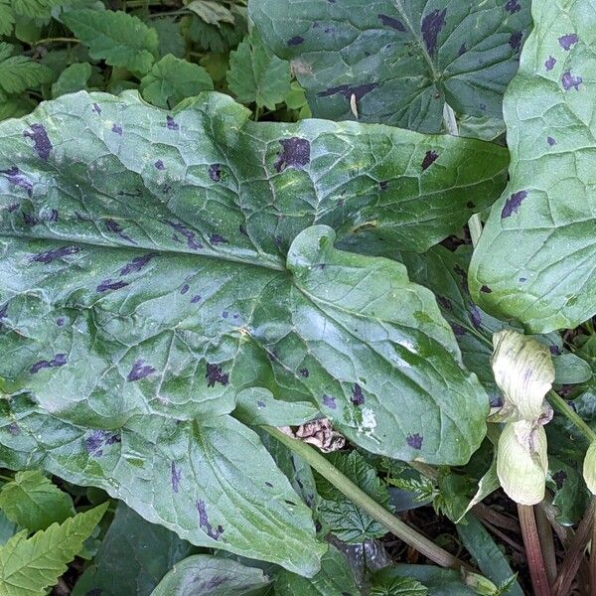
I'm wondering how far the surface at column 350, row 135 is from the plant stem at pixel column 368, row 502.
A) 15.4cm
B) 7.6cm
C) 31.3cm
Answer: A
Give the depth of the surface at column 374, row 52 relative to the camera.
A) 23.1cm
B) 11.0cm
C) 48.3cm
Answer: C
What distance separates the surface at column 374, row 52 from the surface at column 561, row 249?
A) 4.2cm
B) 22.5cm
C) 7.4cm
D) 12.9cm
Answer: D
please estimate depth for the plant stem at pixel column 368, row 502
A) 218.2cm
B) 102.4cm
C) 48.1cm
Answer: C
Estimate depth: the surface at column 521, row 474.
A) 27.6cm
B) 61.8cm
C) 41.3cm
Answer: C
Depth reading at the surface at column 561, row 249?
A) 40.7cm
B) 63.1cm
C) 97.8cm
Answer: A
